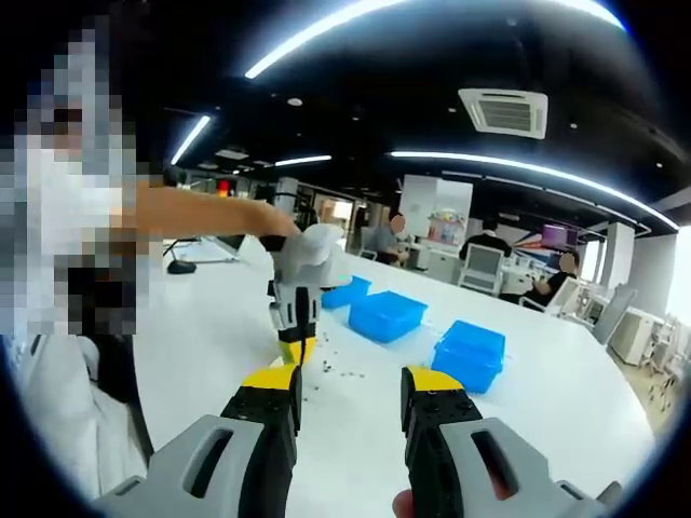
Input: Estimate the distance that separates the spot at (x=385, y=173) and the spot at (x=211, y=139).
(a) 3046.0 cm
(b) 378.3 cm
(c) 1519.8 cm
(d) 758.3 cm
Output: (b)
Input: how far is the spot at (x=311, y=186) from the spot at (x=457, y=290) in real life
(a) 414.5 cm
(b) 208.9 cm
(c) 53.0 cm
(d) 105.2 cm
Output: (a)
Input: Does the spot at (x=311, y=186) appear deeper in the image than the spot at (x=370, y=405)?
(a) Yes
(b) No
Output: (a)
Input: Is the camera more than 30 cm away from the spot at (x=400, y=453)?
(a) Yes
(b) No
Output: (b)
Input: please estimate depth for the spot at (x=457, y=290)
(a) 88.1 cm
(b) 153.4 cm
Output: (a)
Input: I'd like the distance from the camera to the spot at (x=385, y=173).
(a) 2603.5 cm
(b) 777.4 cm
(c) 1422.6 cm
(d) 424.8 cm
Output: (d)
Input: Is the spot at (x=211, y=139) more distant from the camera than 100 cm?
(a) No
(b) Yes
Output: (b)
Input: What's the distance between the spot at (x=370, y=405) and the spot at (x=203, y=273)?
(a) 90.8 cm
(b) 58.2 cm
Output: (b)
